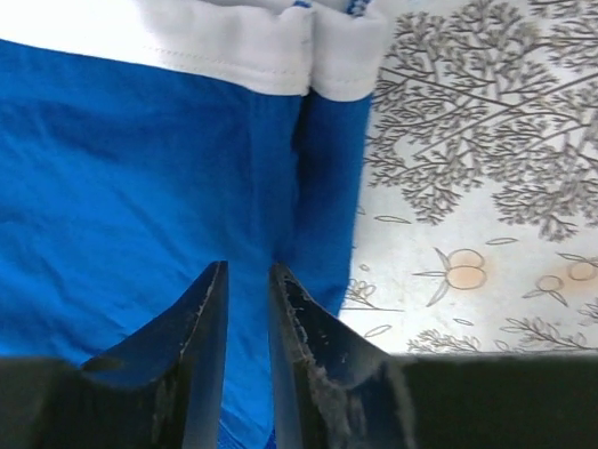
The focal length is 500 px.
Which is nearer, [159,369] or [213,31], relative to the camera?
[159,369]

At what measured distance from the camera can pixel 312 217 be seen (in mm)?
142

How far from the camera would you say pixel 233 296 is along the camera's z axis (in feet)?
0.54

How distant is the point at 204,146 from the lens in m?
0.14

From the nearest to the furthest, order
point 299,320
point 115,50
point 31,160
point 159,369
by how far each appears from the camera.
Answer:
point 159,369
point 299,320
point 115,50
point 31,160

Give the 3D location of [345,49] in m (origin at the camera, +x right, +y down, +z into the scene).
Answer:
(0.011, -0.042, 0.119)

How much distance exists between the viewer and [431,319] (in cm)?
16.7

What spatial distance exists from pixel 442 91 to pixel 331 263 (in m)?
0.06

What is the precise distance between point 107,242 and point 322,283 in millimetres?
75

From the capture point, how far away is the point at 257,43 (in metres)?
0.12

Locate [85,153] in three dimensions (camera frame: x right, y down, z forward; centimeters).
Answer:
(-6.4, -2.1, 14.2)

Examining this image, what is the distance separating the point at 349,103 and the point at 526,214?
58mm

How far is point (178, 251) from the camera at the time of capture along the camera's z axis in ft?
0.53

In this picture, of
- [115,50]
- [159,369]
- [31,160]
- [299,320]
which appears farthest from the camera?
[31,160]

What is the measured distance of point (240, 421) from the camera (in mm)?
186

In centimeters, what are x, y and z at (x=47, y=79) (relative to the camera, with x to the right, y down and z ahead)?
(-6.9, -4.0, 12.8)

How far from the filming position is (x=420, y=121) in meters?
0.13

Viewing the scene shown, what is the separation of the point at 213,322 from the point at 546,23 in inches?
4.00

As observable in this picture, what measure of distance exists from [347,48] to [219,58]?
0.101ft

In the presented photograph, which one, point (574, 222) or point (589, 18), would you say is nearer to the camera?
point (589, 18)

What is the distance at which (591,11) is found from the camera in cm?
11.2

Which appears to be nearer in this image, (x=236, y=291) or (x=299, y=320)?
(x=299, y=320)
